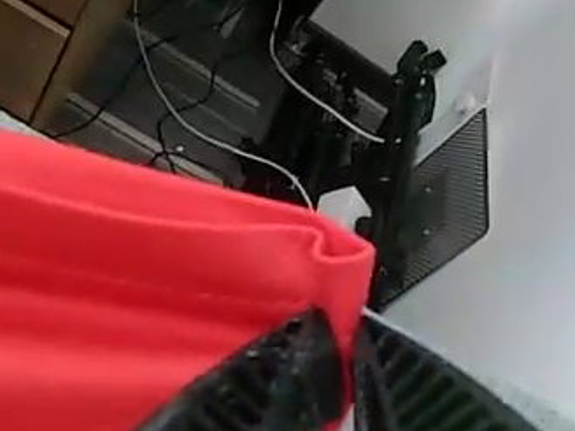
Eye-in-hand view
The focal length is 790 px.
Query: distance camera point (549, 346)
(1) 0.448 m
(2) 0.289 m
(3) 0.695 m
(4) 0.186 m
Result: 3
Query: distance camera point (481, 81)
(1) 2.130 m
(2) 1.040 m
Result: 2
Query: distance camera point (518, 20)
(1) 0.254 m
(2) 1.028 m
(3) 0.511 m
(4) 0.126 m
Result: 2
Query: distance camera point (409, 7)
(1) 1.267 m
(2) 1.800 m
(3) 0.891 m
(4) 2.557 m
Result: 1
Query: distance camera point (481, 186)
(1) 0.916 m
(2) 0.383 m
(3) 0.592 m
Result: 1
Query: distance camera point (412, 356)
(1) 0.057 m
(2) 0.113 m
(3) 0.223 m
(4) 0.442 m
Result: 2
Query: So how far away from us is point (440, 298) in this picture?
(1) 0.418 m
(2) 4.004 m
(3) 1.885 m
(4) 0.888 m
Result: 4
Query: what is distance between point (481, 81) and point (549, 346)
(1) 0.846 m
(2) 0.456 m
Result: 2
